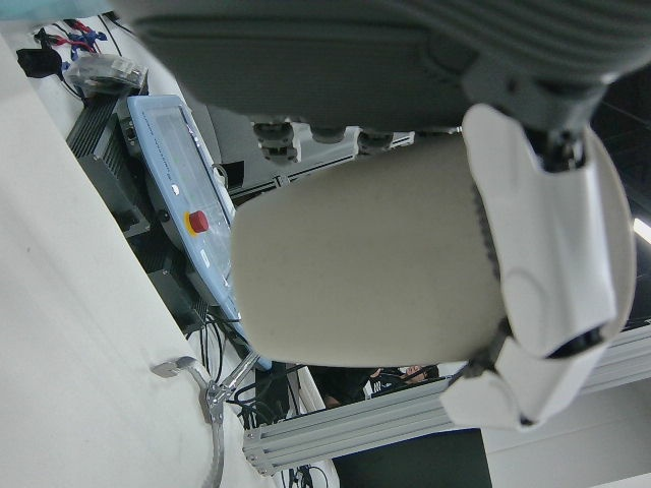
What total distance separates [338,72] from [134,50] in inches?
37.32

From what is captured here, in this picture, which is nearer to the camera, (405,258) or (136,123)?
(405,258)

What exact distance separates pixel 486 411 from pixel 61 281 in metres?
0.37

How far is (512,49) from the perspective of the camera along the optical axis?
61 mm

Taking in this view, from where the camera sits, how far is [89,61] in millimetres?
638

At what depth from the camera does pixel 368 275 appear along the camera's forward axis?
110 mm

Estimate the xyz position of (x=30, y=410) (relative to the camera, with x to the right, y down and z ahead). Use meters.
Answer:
(-0.197, 0.112, 0.310)

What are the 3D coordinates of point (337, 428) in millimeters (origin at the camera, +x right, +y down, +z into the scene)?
(13, 242, 610)

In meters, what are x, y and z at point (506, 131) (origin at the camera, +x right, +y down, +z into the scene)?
(0.028, -0.017, 0.073)

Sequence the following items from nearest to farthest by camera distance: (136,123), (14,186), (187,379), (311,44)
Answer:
(311,44) → (14,186) → (187,379) → (136,123)

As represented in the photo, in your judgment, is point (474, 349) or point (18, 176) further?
point (18, 176)

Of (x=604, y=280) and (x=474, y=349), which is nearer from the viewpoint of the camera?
(x=604, y=280)

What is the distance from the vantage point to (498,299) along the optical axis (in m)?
0.10

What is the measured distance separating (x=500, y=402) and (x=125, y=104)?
60.7 cm

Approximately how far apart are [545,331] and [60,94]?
671mm

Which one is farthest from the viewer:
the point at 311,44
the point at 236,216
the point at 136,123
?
the point at 136,123

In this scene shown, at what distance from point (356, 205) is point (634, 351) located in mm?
611

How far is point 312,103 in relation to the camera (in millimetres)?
89

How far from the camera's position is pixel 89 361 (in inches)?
15.00

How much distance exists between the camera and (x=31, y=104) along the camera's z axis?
403 millimetres

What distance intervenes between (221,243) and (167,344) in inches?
9.78

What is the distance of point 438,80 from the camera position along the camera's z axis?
8.3 centimetres

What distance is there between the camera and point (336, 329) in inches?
4.59
